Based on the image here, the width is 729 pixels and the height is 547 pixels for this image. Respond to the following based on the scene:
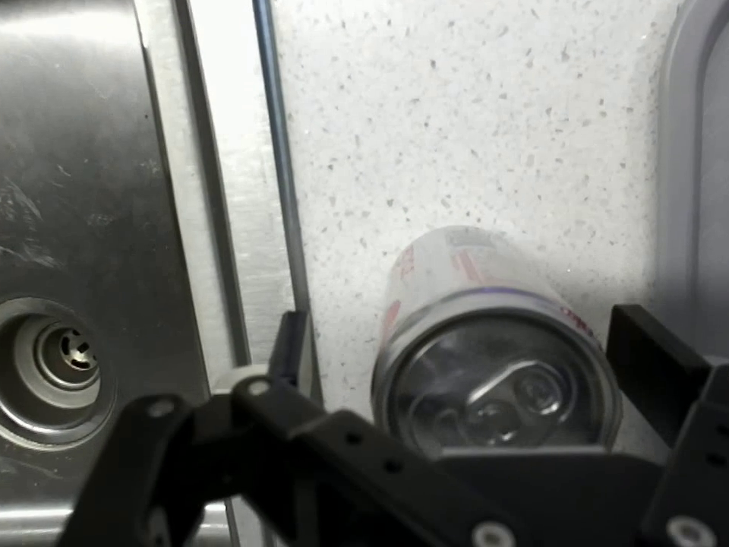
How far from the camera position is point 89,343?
0.37 meters

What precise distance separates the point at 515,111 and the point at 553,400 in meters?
0.12

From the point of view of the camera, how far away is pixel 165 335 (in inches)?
14.14

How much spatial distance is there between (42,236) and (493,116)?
29.2 centimetres

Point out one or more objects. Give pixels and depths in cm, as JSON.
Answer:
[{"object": "sink", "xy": [77, 190], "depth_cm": 34.3}, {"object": "silver can", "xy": [487, 342], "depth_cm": 12.8}, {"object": "counter", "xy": [472, 136], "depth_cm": 21.7}]

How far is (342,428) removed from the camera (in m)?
0.10

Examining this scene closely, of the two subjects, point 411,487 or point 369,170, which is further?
point 369,170

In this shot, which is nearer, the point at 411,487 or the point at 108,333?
the point at 411,487

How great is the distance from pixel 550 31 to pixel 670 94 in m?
0.05

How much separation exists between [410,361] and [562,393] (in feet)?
0.12

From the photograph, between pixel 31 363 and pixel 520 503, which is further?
pixel 31 363

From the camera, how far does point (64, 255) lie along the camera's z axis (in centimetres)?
35.4

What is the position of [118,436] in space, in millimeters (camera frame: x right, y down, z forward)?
(-44, 29, 100)

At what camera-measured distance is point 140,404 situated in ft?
0.35

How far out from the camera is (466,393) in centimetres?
13.1

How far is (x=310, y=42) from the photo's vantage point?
8.45 inches

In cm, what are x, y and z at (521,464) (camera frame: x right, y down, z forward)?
(2.7, 3.3, 9.6)

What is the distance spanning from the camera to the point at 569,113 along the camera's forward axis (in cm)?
21.3
